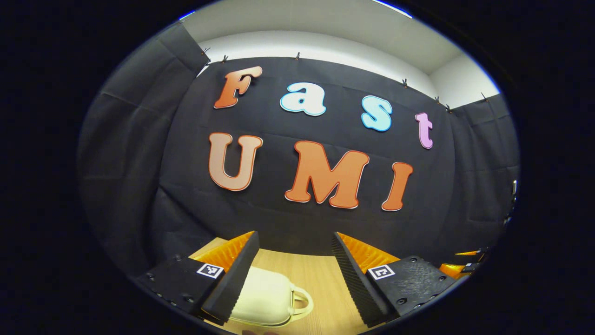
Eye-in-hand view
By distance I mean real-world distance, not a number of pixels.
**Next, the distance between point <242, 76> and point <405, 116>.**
The Euclidean distance from point <242, 76> to point <405, 116> measures 0.555 metres.

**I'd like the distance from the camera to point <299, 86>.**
From the look of it, point <299, 86> is 0.372 metres from the camera.

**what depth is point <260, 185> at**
The range from the camera to point <260, 185> is 0.370 metres.

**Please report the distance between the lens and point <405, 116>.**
The photo places point <405, 116> at a depth of 0.359 metres.

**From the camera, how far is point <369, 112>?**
From the viewpoint of this photo, point <369, 112> is 0.360 metres away.

